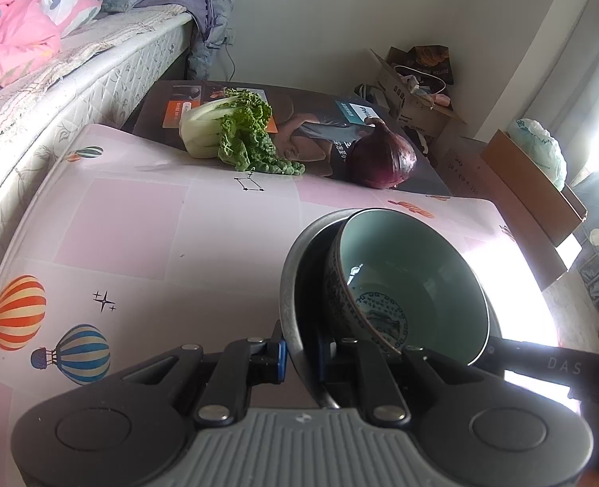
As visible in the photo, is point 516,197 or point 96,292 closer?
point 96,292

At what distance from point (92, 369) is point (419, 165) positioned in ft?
1.899

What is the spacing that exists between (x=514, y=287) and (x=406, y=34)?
5.172ft

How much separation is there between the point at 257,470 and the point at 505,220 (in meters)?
0.964

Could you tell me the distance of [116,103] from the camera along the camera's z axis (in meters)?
0.543

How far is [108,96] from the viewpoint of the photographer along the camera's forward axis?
1.609ft

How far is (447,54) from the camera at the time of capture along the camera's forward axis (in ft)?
3.918

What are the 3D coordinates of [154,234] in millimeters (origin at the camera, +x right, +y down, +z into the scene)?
(-114, -8, 215)

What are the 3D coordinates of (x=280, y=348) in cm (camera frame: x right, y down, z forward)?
(-0.7, 3.7, 10.1)

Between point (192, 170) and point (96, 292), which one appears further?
point (192, 170)

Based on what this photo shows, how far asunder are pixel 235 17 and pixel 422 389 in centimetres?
169.2

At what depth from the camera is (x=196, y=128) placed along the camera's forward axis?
32.3 cm

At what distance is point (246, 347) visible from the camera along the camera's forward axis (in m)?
0.091

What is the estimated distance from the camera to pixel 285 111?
0.519 m

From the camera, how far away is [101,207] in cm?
21.9

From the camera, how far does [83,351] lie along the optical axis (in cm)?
14.5

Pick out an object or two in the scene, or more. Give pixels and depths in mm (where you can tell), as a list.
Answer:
- dark metal deep plate [299, 272]: 144 mm
- ceramic bowl [411, 272]: 201 mm
- red onion [381, 161]: 373 mm
- dark printed box [307, 117]: 523 mm
- mattress [61, 97]
- leafy green vegetable [232, 133]: 318 mm

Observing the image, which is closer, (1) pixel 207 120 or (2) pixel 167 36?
(1) pixel 207 120
